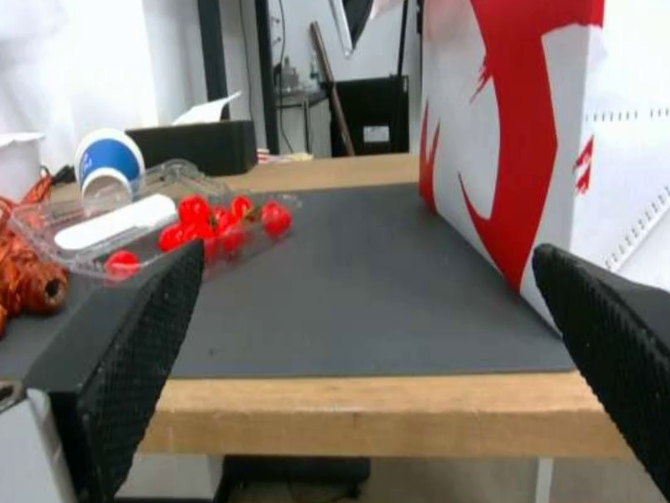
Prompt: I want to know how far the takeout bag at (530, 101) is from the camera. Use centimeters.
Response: 24.2 centimeters from the camera.

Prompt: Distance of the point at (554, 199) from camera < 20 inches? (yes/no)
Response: yes

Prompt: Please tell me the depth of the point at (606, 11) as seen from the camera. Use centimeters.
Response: Around 19.6 centimeters.

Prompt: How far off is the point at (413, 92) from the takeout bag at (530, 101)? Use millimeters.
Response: Roughly 2593 millimeters.

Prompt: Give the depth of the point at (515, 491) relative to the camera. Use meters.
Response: Depth: 1.104 meters.

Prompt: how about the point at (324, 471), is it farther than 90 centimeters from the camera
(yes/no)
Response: yes

